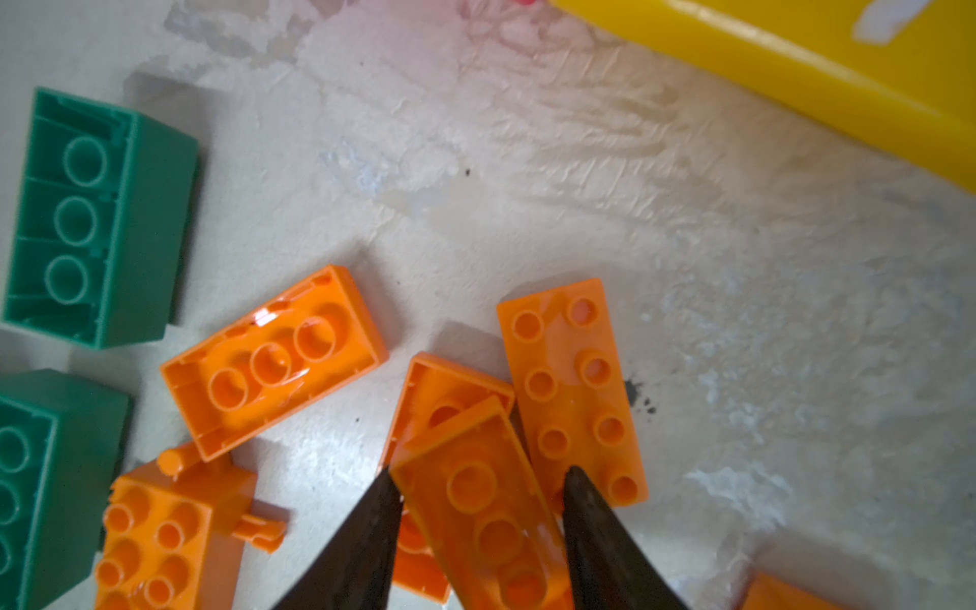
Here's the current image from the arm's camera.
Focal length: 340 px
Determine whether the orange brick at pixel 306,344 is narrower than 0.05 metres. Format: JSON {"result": true}
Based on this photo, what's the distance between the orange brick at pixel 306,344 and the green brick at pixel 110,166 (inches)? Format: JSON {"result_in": 2.8}
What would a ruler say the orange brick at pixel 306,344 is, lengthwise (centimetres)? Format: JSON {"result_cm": 6.6}
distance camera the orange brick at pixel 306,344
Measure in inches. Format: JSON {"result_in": 4.2}
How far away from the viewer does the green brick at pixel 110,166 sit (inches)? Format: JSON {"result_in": 3.8}
